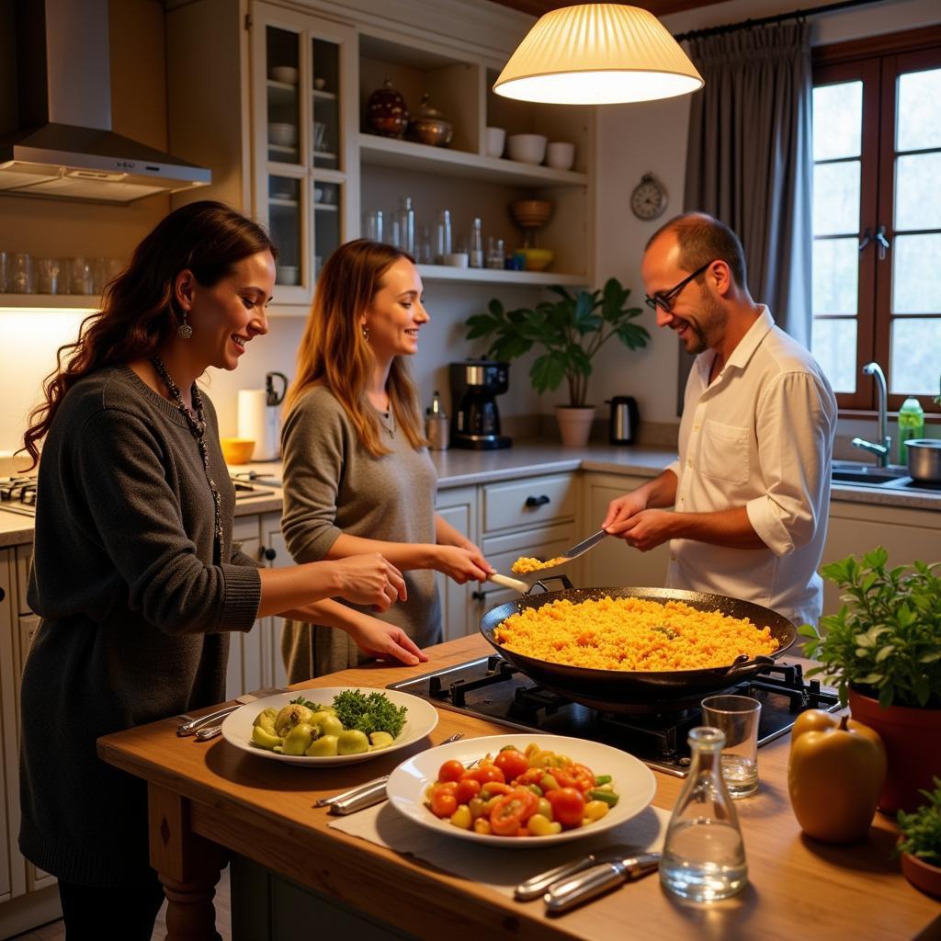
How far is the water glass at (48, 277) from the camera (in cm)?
333.6
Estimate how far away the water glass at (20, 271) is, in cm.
328.7
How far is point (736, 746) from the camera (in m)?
1.386
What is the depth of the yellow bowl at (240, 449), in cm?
388.1
